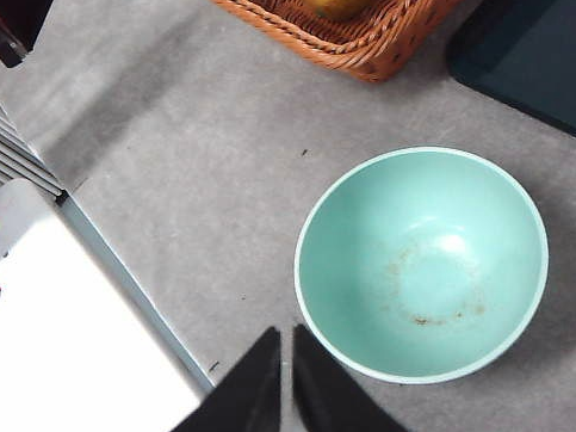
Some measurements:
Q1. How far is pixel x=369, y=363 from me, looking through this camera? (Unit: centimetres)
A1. 26.1 centimetres

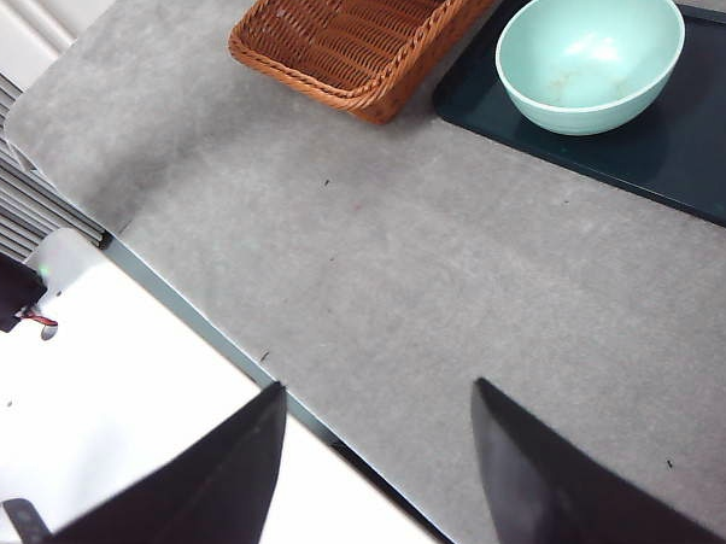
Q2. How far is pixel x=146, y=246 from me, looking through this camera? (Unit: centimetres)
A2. 50.5 centimetres

